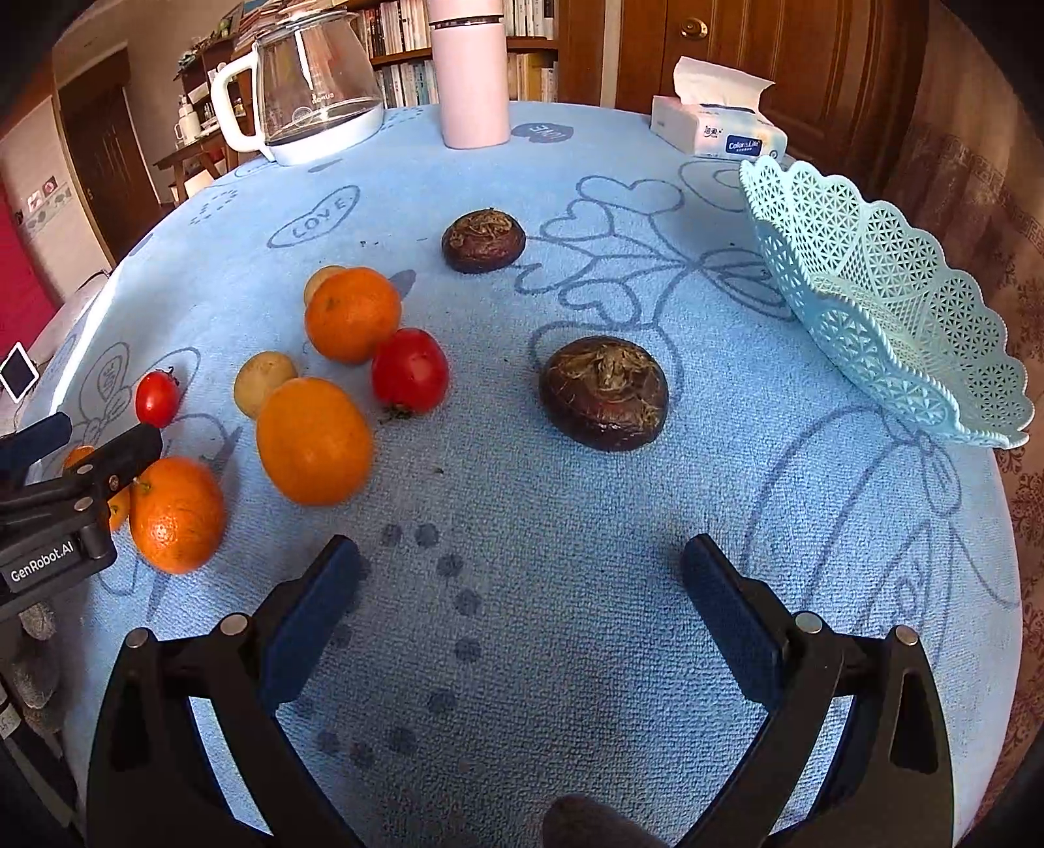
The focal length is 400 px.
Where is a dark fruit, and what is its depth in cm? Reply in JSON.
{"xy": [602, 391], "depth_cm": 11.8}
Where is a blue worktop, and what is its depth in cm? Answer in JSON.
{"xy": [586, 554], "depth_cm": 11.1}
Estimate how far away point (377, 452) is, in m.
0.132
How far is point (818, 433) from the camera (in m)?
0.129
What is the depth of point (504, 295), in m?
0.174
